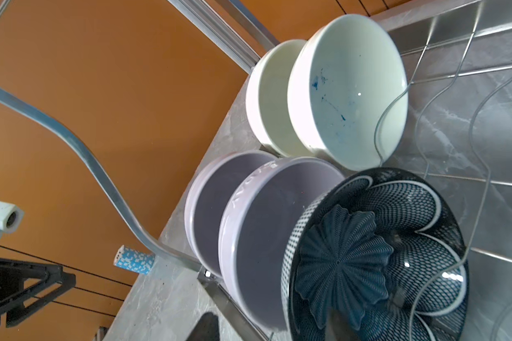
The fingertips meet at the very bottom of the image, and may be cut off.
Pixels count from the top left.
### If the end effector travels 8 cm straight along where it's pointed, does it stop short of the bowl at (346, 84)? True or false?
True

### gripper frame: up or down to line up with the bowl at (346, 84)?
Up

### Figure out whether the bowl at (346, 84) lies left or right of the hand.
Right

